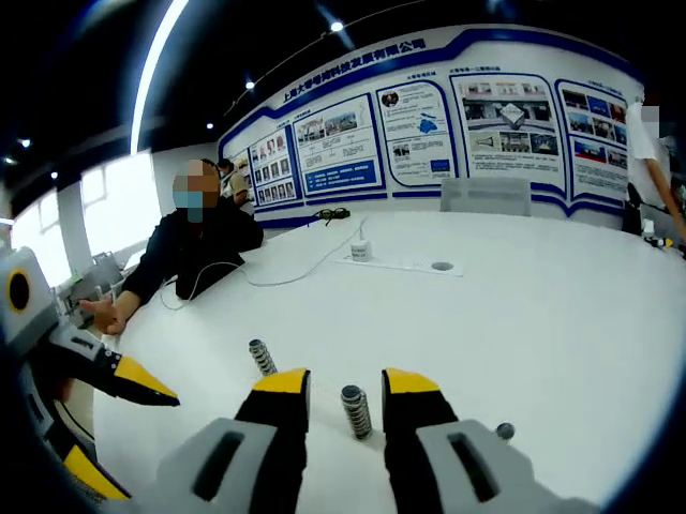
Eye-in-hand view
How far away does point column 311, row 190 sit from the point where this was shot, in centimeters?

278.7

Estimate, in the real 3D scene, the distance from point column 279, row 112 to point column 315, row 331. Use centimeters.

331.9

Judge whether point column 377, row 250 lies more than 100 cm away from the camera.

nope

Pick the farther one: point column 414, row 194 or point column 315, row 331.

point column 414, row 194

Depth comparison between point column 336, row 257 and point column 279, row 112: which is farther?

point column 279, row 112

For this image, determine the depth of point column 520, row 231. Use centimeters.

51.3

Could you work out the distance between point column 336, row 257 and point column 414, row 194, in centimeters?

180.7

